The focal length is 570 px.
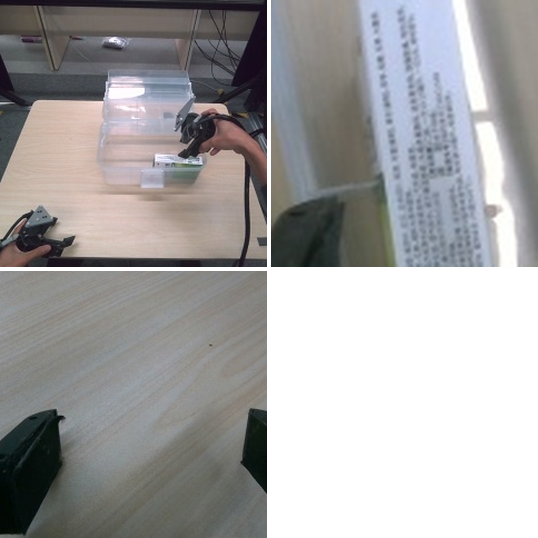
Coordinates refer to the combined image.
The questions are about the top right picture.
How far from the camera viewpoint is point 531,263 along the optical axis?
0.256m

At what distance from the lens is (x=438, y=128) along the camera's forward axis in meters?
0.159

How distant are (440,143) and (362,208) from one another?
3.87 inches

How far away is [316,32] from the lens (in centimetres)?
25.8

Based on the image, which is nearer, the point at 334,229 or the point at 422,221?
the point at 334,229

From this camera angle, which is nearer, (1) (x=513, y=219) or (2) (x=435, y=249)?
(2) (x=435, y=249)

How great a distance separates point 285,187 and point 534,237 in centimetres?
11.6

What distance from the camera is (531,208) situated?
10.19 inches

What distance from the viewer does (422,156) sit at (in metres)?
0.158

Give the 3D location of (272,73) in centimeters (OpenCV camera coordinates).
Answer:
(-3.6, -1.6, 15.8)

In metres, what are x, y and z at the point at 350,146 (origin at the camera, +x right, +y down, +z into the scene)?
(-0.024, 0.006, 0.254)

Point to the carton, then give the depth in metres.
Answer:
(433,190), 0.157 metres

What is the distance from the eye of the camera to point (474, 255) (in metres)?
0.156

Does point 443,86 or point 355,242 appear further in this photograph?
point 355,242

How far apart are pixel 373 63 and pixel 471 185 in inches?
1.73

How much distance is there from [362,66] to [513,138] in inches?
4.50

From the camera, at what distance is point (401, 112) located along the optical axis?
0.523 feet

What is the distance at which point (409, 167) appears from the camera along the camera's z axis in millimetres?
157
